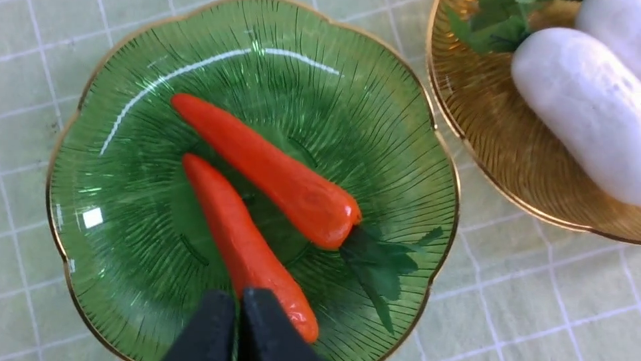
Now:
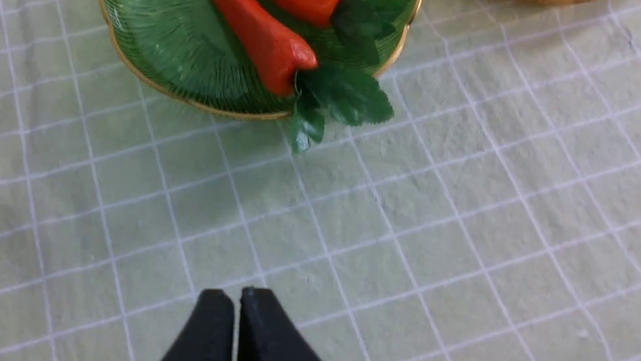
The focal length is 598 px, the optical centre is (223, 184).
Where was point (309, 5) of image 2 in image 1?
[314, 232]
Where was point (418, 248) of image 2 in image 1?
out of view
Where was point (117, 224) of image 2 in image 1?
out of view
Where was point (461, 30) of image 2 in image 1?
[498, 242]
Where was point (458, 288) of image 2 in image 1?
out of view
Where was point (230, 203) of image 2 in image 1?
out of view
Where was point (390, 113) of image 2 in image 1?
out of view
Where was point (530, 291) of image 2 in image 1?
out of view
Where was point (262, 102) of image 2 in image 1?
hidden
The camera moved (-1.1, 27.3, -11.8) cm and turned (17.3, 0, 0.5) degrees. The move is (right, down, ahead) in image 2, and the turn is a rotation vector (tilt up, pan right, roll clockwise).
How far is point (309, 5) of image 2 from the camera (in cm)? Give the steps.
In image 1: (314, 232)
Lens distortion: small
Corrected for the turn = (314, 232) rotated by (-17.3, 0, -0.5) degrees = (322, 423)
Shift in y = 423 - 5 = 418 px
Pixels from centre = 423 - 184 = 239 px
Depth = (focal length * move down - pixels from centre * move ahead) / shift = (598 * 27.3 - 239 * (-11.8)) / 418 = (16325.4 - (-2820.2)) / 418 = 19145.6 / 418 = 45.8 cm
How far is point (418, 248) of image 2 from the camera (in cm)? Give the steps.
In image 1: out of view, so can't triangulate
Depth by eye: about 40.9 cm
